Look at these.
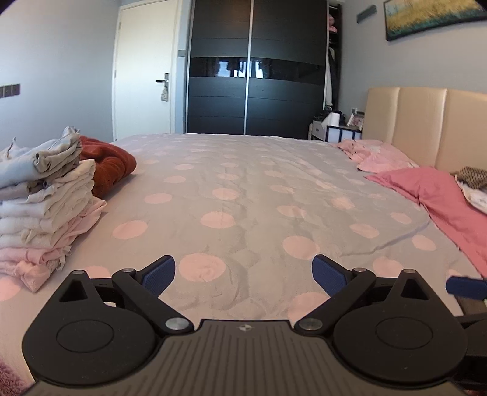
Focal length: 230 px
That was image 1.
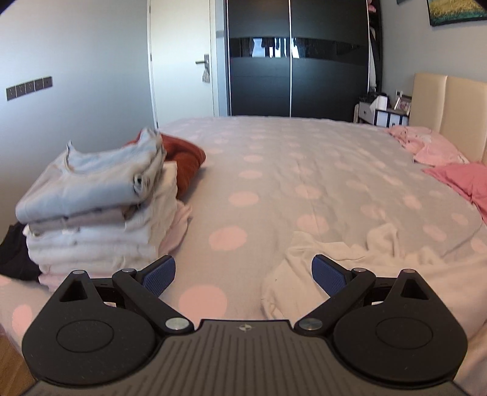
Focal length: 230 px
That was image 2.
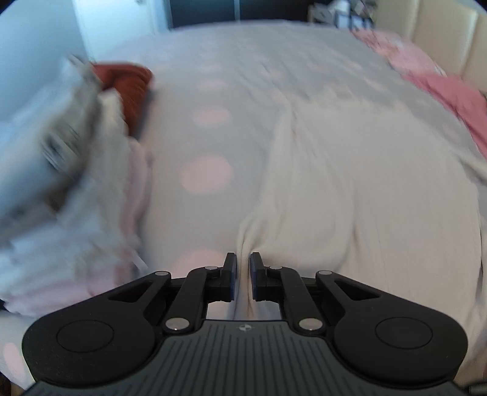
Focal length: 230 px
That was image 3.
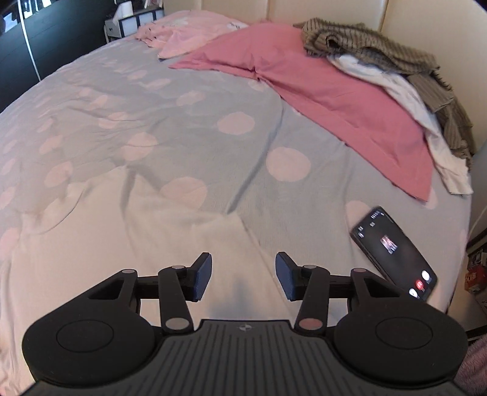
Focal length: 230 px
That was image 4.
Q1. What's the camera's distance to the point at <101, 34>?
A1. Roughly 136 cm

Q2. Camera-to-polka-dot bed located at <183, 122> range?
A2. Roughly 41 cm

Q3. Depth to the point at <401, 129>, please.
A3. Roughly 35 cm

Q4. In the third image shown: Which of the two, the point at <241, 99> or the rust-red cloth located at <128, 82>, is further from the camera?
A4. The point at <241, 99>

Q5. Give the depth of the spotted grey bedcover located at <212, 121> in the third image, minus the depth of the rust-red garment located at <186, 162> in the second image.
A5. -17 cm

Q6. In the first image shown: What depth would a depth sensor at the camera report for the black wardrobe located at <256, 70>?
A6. Roughly 228 cm

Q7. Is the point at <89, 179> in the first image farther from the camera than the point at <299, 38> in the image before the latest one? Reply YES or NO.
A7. NO

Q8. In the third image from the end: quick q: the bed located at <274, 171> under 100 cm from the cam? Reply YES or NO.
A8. YES

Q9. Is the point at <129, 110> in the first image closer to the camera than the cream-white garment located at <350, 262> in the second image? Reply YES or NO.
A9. NO

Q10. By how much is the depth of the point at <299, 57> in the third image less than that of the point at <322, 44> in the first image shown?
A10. 144 cm

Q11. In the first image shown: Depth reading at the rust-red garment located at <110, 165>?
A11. Roughly 55 cm

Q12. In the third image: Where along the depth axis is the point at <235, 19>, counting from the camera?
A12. Roughly 176 cm

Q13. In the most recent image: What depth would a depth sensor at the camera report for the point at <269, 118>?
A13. Roughly 42 cm

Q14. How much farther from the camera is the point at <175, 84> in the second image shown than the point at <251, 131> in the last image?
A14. 197 cm

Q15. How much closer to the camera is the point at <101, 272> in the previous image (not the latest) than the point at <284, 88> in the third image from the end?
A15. 211 cm

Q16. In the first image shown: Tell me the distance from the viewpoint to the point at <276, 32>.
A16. Roughly 206 cm

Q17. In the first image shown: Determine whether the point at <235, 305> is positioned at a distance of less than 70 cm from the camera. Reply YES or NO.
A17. YES

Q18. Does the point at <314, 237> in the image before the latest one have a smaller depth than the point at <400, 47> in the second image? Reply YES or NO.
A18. YES

